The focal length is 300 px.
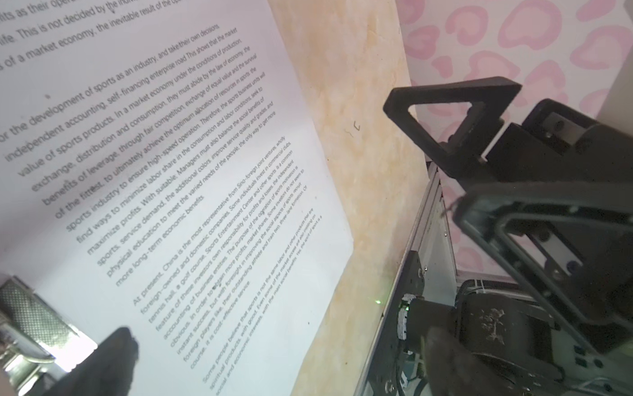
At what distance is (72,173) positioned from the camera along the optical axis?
4.43 inches

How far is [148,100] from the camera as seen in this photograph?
138mm

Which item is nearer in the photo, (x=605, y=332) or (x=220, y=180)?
(x=605, y=332)

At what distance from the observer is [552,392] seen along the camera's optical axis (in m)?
0.329

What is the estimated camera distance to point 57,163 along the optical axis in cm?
10.8

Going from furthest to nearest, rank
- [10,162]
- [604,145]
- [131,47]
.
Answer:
[604,145] > [131,47] > [10,162]

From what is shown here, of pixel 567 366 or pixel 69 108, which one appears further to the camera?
pixel 567 366

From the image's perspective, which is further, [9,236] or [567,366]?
[567,366]

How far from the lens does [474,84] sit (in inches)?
7.84

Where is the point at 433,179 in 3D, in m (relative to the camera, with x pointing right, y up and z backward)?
(0.222, 0.036, -0.627)

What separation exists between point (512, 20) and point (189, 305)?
1.847ft

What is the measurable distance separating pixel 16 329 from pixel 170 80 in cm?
11.8

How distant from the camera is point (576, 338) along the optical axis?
137 millimetres

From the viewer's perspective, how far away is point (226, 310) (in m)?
0.186

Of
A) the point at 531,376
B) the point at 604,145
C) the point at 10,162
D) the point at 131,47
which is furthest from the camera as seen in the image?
the point at 531,376

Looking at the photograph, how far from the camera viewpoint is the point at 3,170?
0.308ft

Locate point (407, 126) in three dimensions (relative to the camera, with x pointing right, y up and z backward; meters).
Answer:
(0.057, 0.044, -0.203)

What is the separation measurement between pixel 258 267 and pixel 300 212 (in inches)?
2.42

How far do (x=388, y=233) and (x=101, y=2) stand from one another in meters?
0.384

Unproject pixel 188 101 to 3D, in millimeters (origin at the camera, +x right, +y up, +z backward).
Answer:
(-72, 51, -158)

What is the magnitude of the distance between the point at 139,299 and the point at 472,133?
21.7 cm

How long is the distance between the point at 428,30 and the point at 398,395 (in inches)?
20.35

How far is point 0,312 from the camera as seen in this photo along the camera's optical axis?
3.77 inches
